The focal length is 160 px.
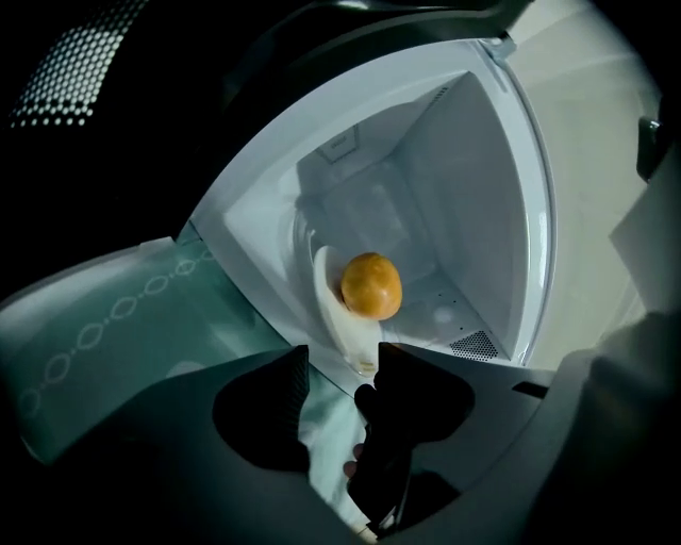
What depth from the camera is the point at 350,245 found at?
1.149 feet

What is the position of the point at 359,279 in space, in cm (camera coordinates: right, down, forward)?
(1.5, 0.9, 13.8)

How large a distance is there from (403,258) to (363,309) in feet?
0.869

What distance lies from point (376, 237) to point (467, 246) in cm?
18.8

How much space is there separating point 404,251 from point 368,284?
0.862 feet

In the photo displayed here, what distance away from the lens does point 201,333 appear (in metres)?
0.095

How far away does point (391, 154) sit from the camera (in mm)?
263

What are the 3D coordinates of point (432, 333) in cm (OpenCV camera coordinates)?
(15.2, 10.7, 23.7)

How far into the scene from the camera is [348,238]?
1.134 feet

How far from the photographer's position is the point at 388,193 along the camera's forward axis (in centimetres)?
30.7

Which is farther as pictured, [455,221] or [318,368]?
[455,221]

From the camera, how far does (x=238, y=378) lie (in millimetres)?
46

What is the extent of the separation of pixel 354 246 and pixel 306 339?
0.251 metres

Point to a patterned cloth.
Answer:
[117, 320]

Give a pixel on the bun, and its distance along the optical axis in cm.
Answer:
(371, 284), 13.4 cm

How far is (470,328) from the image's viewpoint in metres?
0.203

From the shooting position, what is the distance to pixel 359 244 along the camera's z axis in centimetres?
35.5

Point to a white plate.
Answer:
(333, 309)

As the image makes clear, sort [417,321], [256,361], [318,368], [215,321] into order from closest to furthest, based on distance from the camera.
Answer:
[256,361] → [215,321] → [318,368] → [417,321]

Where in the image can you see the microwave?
(478,192)

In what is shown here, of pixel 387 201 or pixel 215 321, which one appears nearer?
pixel 215 321
